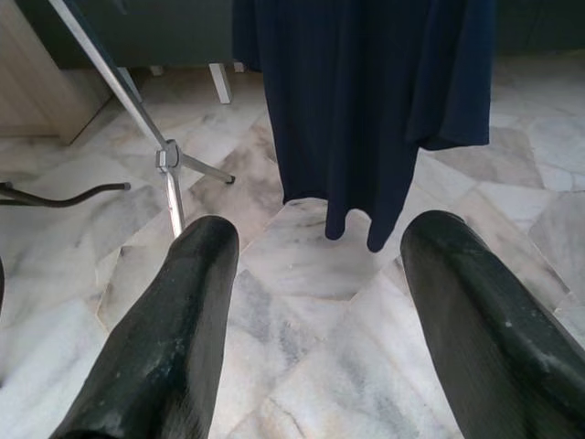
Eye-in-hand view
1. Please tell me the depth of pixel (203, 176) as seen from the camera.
roughly 1090 millimeters
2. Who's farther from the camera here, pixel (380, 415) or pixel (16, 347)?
pixel (16, 347)
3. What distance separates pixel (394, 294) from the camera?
roughly 781 millimeters
